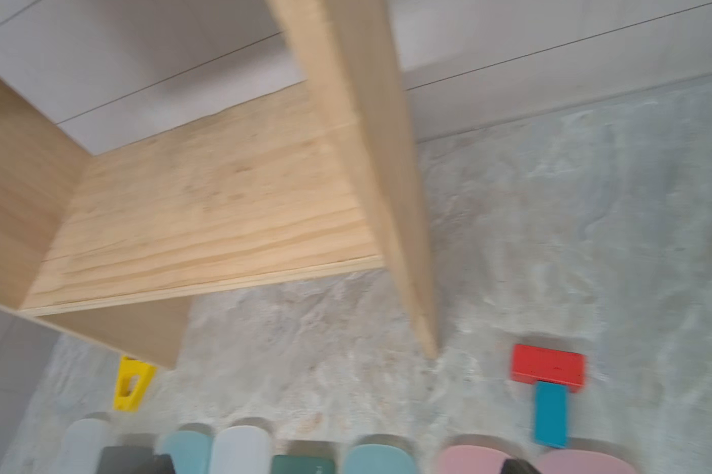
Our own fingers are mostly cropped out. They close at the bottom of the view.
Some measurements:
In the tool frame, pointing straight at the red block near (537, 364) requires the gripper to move down.
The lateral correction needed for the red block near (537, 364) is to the right.
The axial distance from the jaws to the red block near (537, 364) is 19.5 cm.
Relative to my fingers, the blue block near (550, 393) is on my right.
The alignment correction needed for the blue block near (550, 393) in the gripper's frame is 19.8 cm right and 14.7 cm down.
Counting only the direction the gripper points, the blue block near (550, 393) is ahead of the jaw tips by 17.8 cm.
